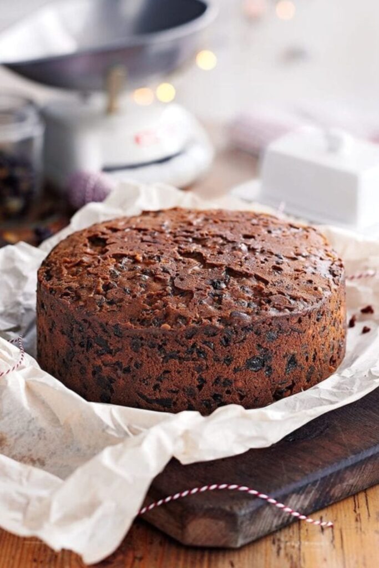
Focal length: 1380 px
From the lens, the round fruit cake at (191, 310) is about 0.890 m away.
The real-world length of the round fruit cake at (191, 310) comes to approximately 0.203 m.
